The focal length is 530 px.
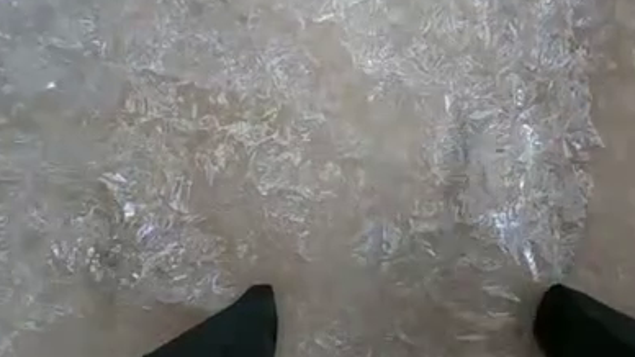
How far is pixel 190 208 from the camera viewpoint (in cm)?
11.0

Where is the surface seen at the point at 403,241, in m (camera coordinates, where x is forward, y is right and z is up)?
(0.105, 0.017, -0.013)

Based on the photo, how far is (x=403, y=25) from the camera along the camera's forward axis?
0.109 meters

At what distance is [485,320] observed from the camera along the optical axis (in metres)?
0.102

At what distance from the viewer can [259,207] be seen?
0.357 feet

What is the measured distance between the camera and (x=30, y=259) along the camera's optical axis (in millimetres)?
113

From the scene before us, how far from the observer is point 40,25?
0.383 feet

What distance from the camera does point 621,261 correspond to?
0.100 meters

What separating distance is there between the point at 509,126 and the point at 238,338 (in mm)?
66

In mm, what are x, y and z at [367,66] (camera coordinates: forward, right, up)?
(109, 10, 22)

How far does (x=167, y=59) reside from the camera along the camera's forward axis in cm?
11.3

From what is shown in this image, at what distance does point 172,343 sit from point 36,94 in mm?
65

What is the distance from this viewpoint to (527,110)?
105mm

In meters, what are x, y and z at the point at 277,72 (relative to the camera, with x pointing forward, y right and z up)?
(0.111, -0.008, 0.021)

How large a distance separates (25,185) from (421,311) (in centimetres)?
8.5

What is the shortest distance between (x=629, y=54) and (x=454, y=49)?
36 mm

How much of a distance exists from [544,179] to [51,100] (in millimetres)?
102

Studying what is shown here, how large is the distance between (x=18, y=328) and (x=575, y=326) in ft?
0.359
